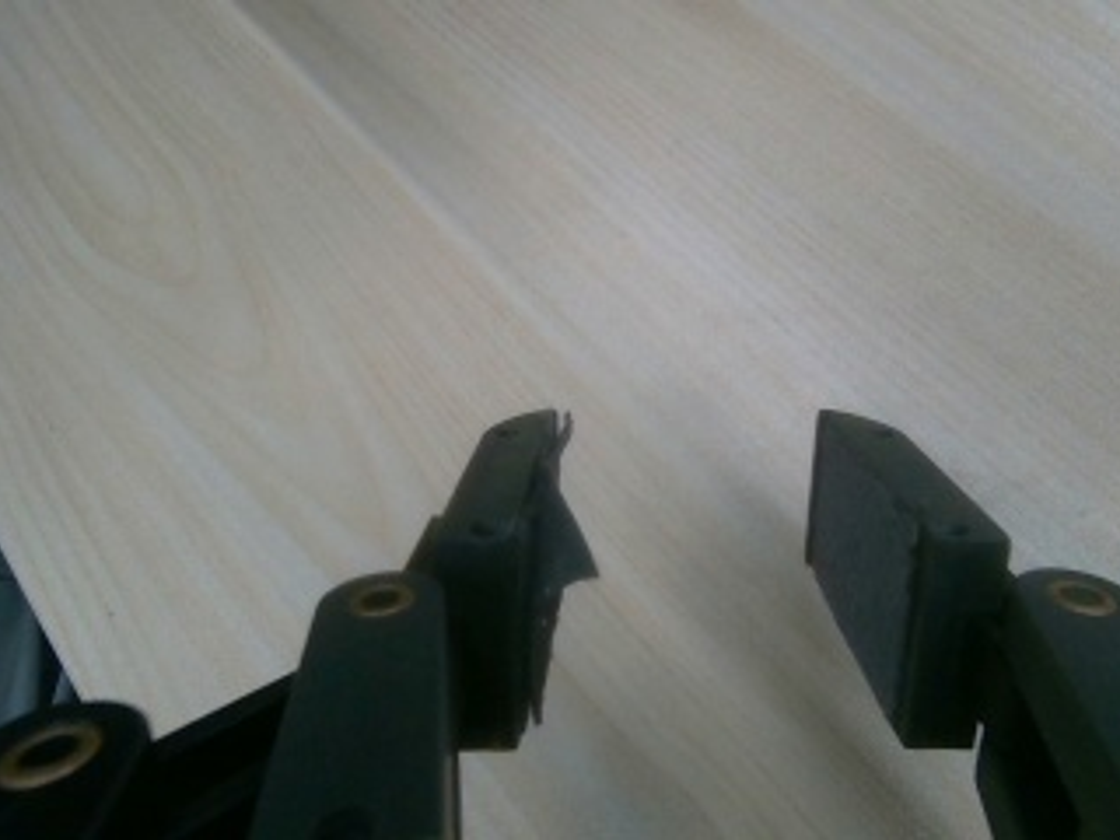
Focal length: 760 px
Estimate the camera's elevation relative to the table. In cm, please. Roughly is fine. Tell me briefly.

The camera is at 14 cm.

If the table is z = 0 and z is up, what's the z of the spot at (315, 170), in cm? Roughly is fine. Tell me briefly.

It's 0 cm up.

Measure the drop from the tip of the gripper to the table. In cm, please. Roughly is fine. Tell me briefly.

The drop is 3 cm.

